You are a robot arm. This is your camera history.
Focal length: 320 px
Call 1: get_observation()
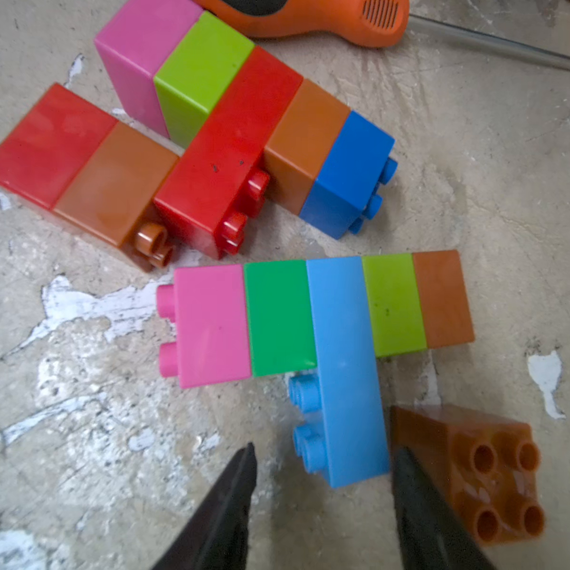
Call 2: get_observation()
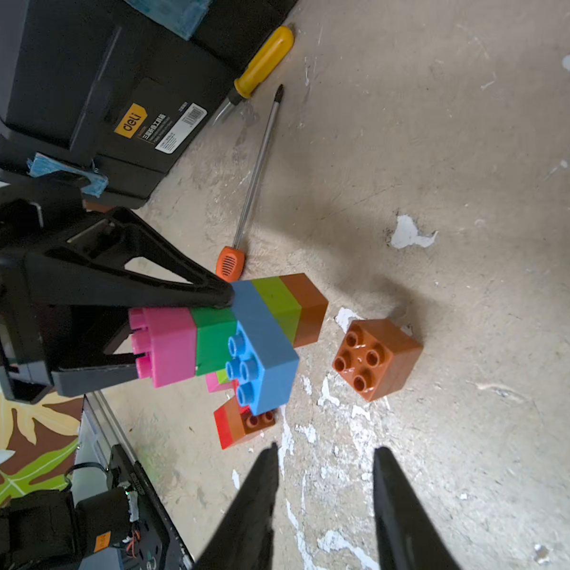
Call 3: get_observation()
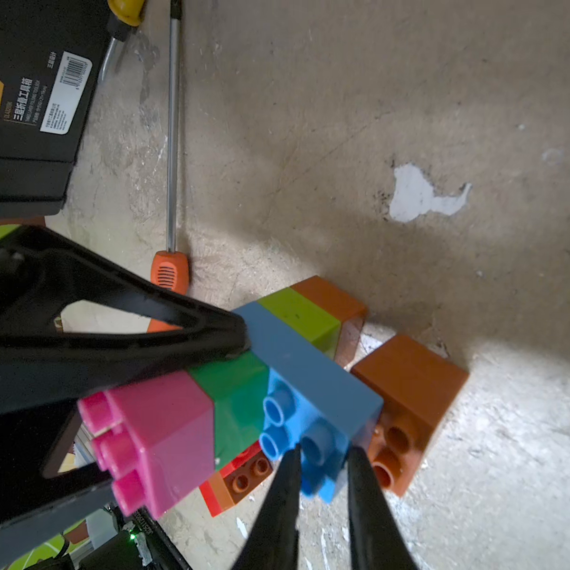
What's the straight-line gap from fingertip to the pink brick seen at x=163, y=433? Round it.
5 cm

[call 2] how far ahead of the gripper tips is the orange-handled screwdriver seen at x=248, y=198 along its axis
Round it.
25 cm

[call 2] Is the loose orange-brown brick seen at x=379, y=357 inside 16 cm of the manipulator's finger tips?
yes

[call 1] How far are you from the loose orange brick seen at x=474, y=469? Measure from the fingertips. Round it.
4 cm

